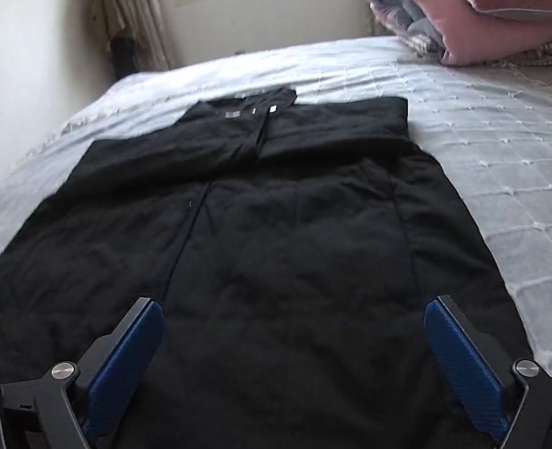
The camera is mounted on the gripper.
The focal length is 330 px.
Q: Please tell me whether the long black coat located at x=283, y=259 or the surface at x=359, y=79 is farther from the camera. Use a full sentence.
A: Of the long black coat located at x=283, y=259 and the surface at x=359, y=79, the one sitting further away is the surface at x=359, y=79.
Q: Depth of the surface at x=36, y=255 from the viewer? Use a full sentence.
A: The camera is separated from the surface at x=36, y=255 by 0.388 meters.
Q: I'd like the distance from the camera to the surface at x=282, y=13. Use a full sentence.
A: The distance from the camera to the surface at x=282, y=13 is 2.241 meters.
